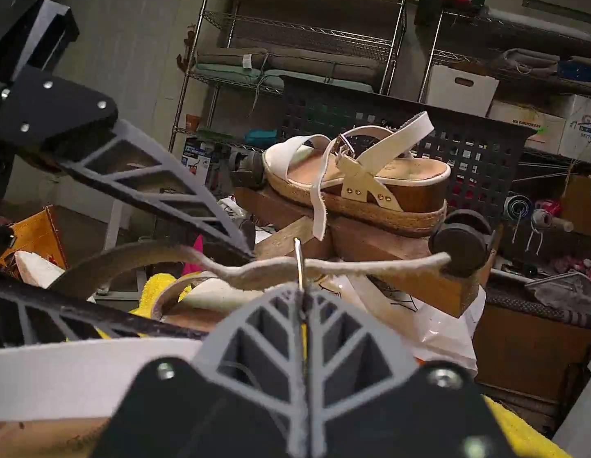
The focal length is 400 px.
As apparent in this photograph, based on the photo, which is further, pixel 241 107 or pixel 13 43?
pixel 241 107

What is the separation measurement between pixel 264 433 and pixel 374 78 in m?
2.325

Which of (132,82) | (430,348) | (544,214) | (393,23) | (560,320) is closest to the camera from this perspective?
(430,348)

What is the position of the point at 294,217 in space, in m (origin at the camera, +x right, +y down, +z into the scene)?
(-0.001, -0.012, 0.447)

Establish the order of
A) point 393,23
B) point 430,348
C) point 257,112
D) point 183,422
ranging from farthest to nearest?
point 257,112
point 393,23
point 430,348
point 183,422

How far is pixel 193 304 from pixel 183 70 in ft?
9.621

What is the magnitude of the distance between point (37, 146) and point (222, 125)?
8.928 ft

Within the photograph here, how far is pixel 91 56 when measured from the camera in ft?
9.977

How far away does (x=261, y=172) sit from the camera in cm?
49.3

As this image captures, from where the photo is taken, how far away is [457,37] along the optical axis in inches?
81.98

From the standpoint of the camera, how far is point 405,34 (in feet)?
7.534

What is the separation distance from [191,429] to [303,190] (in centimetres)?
37.8

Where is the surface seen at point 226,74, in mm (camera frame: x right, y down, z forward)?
(-445, -972, 2421)

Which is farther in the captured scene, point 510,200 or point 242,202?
point 510,200

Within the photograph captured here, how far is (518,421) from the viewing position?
0.308 meters

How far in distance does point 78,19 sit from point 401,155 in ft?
12.120

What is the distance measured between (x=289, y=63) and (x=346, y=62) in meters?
0.350

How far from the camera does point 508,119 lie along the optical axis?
6.423 feet

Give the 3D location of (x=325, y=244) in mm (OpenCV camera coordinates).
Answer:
(31, 16, 415)

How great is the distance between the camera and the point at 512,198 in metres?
1.951

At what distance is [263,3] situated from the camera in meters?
2.499

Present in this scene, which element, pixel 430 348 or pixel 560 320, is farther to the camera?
pixel 560 320

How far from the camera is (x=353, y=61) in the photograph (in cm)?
216.6
